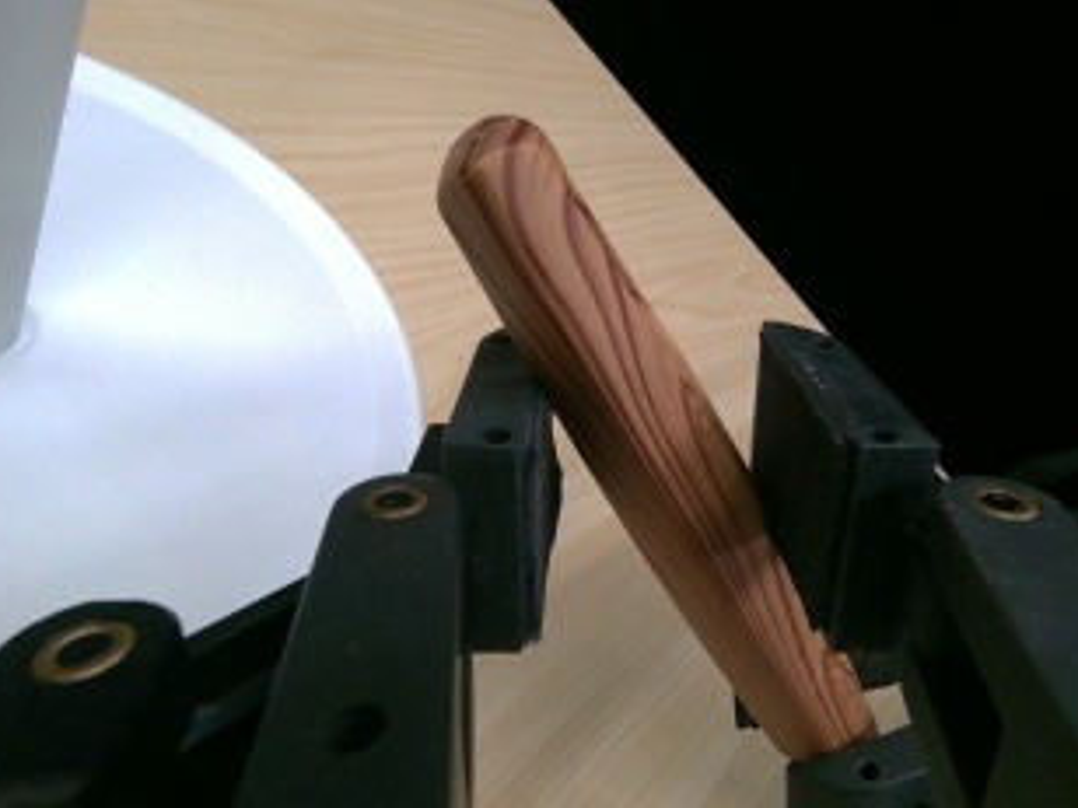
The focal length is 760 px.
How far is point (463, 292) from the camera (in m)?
0.28
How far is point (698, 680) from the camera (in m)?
0.24
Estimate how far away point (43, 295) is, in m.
0.17
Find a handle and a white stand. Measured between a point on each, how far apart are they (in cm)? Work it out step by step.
Handle: pixel (642, 424), depth: about 9.7 cm
White stand: pixel (117, 463), depth: about 16.3 cm
Difference in the image plane: about 11.1 cm
Depth difference = 16.3 - 9.7 = 6.6 cm
Straight-line distance = sqrt(difference in the image plane^2 + depth difference^2) = sqrt(11.1^2 + 6.6^2) = 12.9 cm
